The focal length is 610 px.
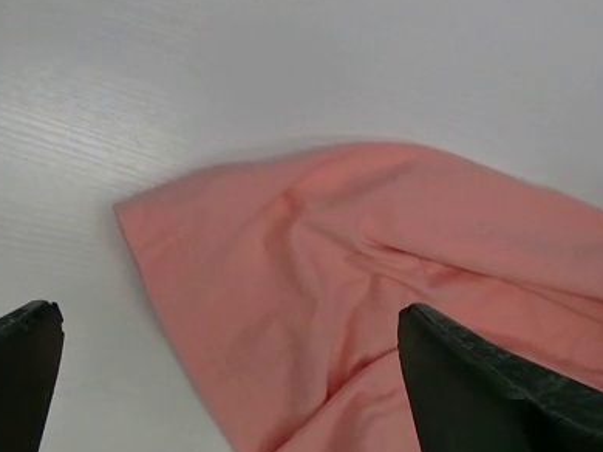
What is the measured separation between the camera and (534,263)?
0.418 m

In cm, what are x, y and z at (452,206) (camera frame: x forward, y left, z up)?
(39.4, -9.5, 1.2)

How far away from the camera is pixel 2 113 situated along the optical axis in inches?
13.11

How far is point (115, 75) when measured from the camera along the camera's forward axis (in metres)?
0.348

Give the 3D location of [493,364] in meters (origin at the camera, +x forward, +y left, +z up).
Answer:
(0.102, -0.032, -0.023)

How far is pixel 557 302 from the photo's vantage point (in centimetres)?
42.4

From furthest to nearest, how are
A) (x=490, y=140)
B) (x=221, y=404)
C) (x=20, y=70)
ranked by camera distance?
(x=490, y=140), (x=221, y=404), (x=20, y=70)

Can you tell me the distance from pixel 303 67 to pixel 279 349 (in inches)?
6.88

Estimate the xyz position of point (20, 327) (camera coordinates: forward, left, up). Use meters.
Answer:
(0.120, 0.058, -0.021)

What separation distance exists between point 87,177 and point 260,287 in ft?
0.402

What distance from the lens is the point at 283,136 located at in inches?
14.78

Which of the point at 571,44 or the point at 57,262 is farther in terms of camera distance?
the point at 571,44

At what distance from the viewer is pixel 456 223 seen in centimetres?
39.5

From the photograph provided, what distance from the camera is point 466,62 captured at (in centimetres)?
40.4

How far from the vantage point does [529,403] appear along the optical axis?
8.6 cm

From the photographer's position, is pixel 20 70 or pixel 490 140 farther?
pixel 490 140

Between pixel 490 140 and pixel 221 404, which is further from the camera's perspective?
pixel 490 140

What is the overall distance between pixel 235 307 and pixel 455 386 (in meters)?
0.268

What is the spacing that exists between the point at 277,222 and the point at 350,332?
8.5 cm

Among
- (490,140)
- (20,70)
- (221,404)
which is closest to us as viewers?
(20,70)

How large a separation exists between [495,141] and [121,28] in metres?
0.248

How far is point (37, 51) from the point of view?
33.6 centimetres

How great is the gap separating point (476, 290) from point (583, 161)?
118 millimetres
